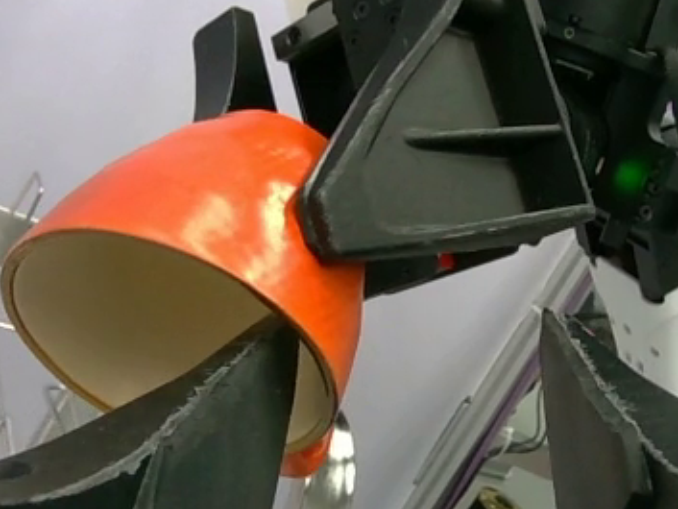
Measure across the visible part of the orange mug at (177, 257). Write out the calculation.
True span ≈ 5.5 cm
Edge pixels: (49, 212), (359, 321)
Span in the image = √((359 - 49)² + (321 - 212)²) = 329 px
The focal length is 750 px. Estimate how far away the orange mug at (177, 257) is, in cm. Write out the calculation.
Depth = focal length · true span / span in the image = 750 · 5.5 / 329 = 12.5 cm
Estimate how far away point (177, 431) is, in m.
0.089
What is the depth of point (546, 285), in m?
0.757
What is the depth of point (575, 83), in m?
0.287
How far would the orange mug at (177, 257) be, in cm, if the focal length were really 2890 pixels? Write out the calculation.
Depth = focal length · true span / span in the image = 2890 · 5.5 / 329 = 48.3 cm
